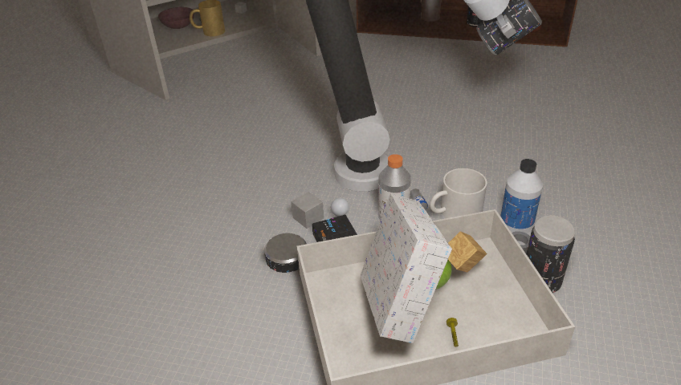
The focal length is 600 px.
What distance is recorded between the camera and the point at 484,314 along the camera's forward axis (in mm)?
1068

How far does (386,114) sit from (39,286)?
932 mm

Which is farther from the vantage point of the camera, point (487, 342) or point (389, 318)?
point (487, 342)

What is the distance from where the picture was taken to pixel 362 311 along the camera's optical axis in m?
1.082

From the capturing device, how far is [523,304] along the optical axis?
1.082 m

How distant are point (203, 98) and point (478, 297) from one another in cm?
101.1

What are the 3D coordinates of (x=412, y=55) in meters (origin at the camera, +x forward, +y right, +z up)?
(1.881, 0.227, 0.433)

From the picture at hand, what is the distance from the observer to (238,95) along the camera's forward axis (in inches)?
67.76

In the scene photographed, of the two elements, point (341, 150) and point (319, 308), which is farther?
point (341, 150)

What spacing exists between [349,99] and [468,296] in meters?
0.462

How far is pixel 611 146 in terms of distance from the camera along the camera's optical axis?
4.793ft

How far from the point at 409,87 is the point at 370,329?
88.2cm

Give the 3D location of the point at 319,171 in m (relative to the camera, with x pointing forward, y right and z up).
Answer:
(1.424, -0.051, 0.051)

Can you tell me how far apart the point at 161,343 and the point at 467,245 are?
56.8 cm

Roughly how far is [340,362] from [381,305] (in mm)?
125

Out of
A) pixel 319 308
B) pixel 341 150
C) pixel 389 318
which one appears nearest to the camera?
pixel 389 318

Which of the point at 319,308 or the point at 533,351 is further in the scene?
the point at 319,308

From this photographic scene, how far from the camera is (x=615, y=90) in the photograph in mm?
1671

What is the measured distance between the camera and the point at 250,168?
56.74 inches

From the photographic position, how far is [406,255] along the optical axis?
2.991 feet

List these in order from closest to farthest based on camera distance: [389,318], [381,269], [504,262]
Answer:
1. [389,318]
2. [381,269]
3. [504,262]

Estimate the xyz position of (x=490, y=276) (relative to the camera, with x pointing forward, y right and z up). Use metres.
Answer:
(1.138, 0.286, -0.160)

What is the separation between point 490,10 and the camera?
1137mm
